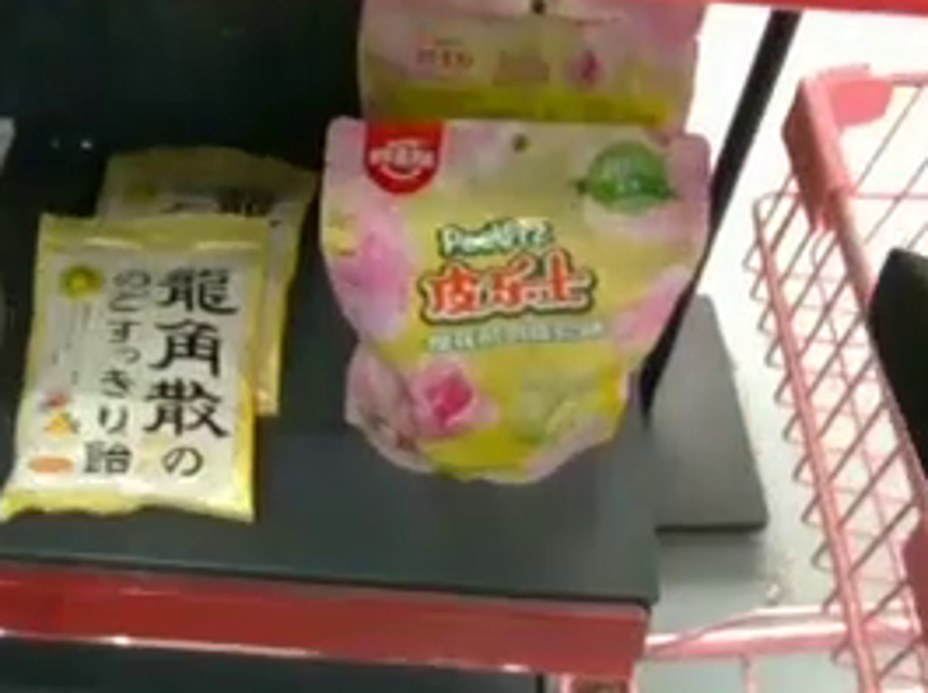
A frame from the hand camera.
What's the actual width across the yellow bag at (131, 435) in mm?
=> 119
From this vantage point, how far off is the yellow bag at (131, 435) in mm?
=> 596
